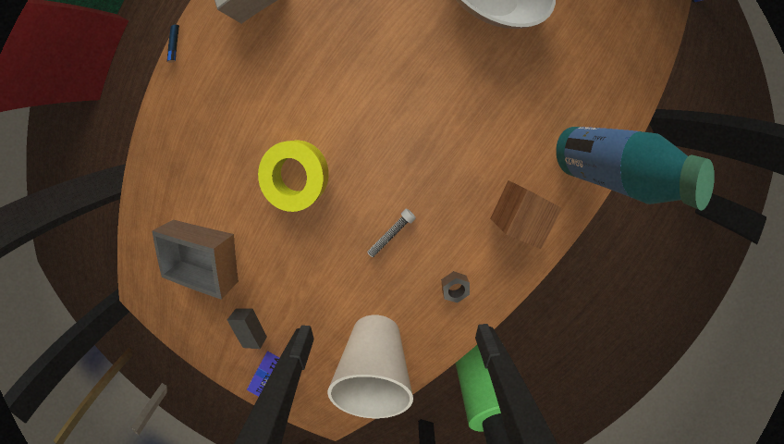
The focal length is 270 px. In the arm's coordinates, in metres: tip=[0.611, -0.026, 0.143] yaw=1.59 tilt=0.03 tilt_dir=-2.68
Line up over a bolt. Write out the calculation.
Bolt: pixel (392, 232)
Where the gripper would land: (395, 236)
Gap right in the image ≈ -0.003 m
Gap up in the image ≈ 0.008 m
Image right, in the arm's axes = (cos(yaw), sin(yaw)) = (cos(1.59), sin(1.59)) = (-0.019, 1.000)
Image up, in the arm's axes = (-sin(yaw), cos(yaw)) = (-1.000, -0.019)
Move = gap right × image right + gap up × image up = -0.003 × (-0.019, 1.000) + 0.008 × (-1.000, -0.019) = (-0.008, -0.003) m
Goal = tip + move = (0.611, -0.026) + (-0.008, -0.003) = (0.603, -0.029) m
Length of the move = √((-0.008)² + (-0.003)²) = 0.009 m
Already lined up (within 0.02 m)? 0.009 < 0.02, so yes
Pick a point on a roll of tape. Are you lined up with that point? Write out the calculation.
Roll of tape: pixel (275, 181)
Where the gripper would land: (395, 236)
Gap right in the image ≈ -0.103 m
Gap up in the image ≈ 0.057 m
Image right, in the arm's axes = (cos(yaw), sin(yaw)) = (cos(1.59), sin(1.59)) = (-0.019, 1.000)
Image up, in the arm's axes = (-sin(yaw), cos(yaw)) = (-1.000, -0.019)
Move = gap right × image right + gap up × image up = -0.103 × (-0.019, 1.000) + 0.057 × (-1.000, -0.019) = (-0.055, -0.104) m
Goal = tip + move = (0.611, -0.026) + (-0.055, -0.104) = (0.556, -0.130) m
Length of the move = √((-0.055)² + (-0.104)²) = 0.118 m
Lined up (within 0.02 m)? 0.118 ≥ 0.02, so no
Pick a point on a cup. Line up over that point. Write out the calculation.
Cup: pixel (373, 359)
Where the gripper would land: (395, 236)
Gap right in the image ≈ -0.020 m
Gap up in the image ≈ -0.082 m
Image right, in the arm's axes = (cos(yaw), sin(yaw)) = (cos(1.59), sin(1.59)) = (-0.019, 1.000)
Image up, in the arm's axes = (-sin(yaw), cos(yaw)) = (-1.000, -0.019)
Move = gap right × image right + gap up × image up = -0.020 × (-0.019, 1.000) + (-0.082) × (-1.000, -0.019) = (0.082, -0.018) m
Goal = tip + move = (0.611, -0.026) + (0.082, -0.018) = (0.693, -0.044) m
Length of the move = √(0.082² + (-0.018)²) = 0.084 m
Already lined up (within 0.02 m)? 0.084 ≥ 0.02, so no
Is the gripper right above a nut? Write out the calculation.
Nut: pixel (458, 292)
Where the gripper would land: (395, 236)
Gap right in the image ≈ 0.062 m
Gap up in the image ≈ -0.058 m
Image right, in the arm's axes = (cos(yaw), sin(yaw)) = (cos(1.59), sin(1.59)) = (-0.019, 1.000)
Image up, in the arm's axes = (-sin(yaw), cos(yaw)) = (-1.000, -0.019)
Move = gap right × image right + gap up × image up = 0.062 × (-0.019, 1.000) + (-0.058) × (-1.000, -0.019) = (0.057, 0.063) m
Goal = tip + move = (0.611, -0.026) + (0.057, 0.063) = (0.668, 0.037) m
Length of the move = √(0.057² + 0.063²) = 0.085 m
Lined up (within 0.02 m)? 0.085 ≥ 0.02, so no
